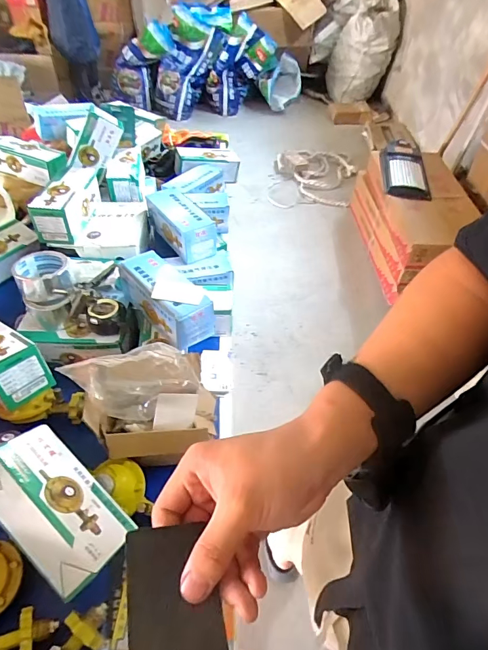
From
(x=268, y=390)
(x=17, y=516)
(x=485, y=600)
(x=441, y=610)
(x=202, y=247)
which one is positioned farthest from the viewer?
(x=268, y=390)

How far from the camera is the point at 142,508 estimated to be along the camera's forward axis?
0.528 m

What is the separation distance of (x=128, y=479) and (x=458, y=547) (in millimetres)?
429

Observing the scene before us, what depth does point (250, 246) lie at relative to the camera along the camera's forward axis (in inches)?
88.37

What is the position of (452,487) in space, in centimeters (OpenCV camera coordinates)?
(13.1, 10.2, 25.8)

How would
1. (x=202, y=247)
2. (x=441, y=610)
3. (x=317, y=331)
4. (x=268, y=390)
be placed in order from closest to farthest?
(x=441, y=610) < (x=202, y=247) < (x=268, y=390) < (x=317, y=331)

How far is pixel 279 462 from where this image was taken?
26.3 cm

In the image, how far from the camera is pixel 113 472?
558 mm

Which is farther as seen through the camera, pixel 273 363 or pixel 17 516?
pixel 273 363

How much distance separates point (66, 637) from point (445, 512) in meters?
0.436

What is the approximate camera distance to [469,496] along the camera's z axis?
241mm

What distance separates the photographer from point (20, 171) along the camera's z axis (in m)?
1.058

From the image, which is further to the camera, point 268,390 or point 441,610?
point 268,390

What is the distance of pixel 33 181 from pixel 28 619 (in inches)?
38.12

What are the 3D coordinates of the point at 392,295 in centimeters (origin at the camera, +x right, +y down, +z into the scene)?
(77.0, -15.5, 212.8)

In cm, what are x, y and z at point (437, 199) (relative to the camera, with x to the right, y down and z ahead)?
(94.6, -61.5, 201.0)

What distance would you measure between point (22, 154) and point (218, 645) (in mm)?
1144

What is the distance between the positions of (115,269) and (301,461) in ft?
1.933

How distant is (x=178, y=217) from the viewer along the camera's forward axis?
0.828 m

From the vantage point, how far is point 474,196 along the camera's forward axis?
2.061 m

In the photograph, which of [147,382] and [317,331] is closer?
[147,382]

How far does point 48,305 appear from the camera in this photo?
0.674 meters

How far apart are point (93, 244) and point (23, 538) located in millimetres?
544
